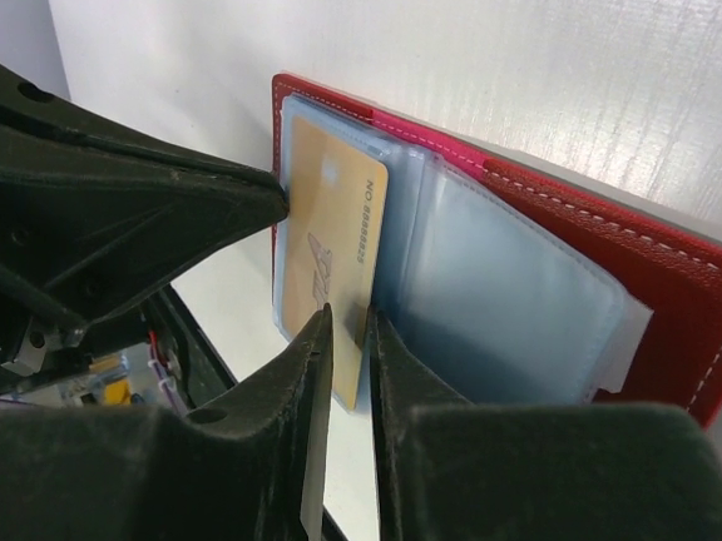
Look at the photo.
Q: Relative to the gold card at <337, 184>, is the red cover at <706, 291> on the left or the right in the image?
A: right
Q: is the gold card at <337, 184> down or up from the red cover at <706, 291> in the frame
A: up
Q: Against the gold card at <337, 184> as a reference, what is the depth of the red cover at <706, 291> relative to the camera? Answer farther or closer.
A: closer
